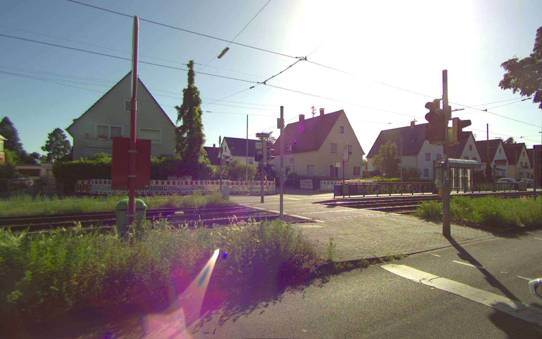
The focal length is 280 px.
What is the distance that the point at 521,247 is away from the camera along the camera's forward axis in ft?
19.2

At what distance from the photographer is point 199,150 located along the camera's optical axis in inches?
946

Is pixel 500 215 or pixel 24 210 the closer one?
pixel 500 215

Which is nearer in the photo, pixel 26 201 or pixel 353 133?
pixel 26 201

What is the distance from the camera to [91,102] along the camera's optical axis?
24.9 metres

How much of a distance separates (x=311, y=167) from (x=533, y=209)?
101ft

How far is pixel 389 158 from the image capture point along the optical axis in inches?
1880

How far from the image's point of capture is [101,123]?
25585mm

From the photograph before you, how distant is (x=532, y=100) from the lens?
15104 millimetres

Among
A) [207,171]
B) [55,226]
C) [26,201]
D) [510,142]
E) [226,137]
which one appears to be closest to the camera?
[55,226]

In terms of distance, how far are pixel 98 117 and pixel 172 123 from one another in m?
6.41

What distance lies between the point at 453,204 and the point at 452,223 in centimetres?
131

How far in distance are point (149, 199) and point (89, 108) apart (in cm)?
1862

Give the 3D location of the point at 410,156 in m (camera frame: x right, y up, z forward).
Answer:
(25.09, 2.59, 50.80)

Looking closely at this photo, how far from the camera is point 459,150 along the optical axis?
57.3 metres

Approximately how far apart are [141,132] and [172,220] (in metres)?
22.4

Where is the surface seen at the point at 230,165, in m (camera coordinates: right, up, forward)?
(-4.28, 0.53, 27.91)

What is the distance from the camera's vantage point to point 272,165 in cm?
4769

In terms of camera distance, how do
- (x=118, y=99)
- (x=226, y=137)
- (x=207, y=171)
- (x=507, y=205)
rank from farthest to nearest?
(x=226, y=137)
(x=118, y=99)
(x=207, y=171)
(x=507, y=205)

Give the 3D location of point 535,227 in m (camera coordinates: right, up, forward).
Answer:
(7.63, -1.56, 8.09)

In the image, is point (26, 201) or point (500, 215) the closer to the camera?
point (500, 215)

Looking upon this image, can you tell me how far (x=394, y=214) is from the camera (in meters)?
9.55

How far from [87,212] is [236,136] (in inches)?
2245
